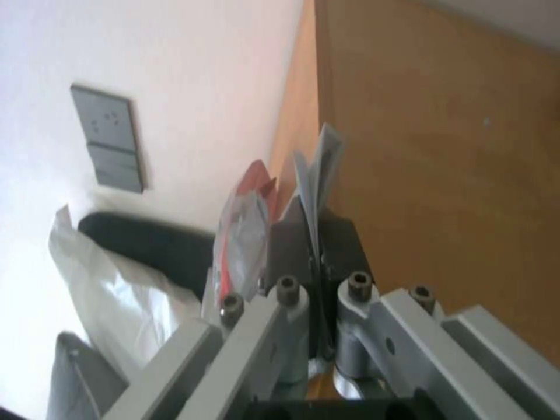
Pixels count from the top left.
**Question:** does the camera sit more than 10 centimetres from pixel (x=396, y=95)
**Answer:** Yes.

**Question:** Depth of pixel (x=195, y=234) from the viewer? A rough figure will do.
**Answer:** Roughly 67 centimetres.

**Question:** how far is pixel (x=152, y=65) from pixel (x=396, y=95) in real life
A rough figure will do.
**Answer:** Looks like 35 centimetres.

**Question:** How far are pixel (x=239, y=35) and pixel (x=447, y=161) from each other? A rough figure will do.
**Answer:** They're about 29 centimetres apart.

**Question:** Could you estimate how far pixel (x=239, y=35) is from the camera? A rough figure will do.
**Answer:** The depth is 38 centimetres.

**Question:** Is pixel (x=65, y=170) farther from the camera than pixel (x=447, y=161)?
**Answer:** Yes.

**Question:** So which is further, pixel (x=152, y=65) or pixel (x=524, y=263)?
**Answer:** Pixel (x=152, y=65), by depth.

